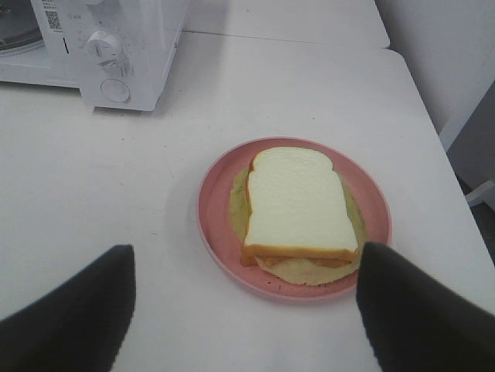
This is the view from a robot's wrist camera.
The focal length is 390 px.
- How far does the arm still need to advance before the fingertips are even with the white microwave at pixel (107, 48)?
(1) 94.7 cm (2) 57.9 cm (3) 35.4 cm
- 3
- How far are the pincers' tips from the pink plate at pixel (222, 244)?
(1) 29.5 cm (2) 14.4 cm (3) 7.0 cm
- 1
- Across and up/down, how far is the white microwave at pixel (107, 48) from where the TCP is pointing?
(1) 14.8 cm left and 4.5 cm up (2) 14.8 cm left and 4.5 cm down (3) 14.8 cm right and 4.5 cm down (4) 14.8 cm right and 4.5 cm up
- 1
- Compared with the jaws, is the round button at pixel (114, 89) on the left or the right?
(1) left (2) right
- 1
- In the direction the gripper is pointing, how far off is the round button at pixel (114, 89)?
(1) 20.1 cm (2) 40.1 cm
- 2
